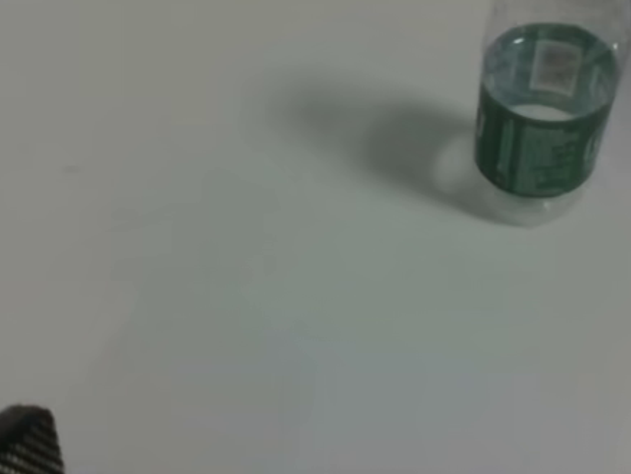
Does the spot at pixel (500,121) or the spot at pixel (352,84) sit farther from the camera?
the spot at pixel (352,84)

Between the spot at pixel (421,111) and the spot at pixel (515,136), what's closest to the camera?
the spot at pixel (515,136)

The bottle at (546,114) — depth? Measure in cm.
35.7 centimetres

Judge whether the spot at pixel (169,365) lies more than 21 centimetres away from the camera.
yes

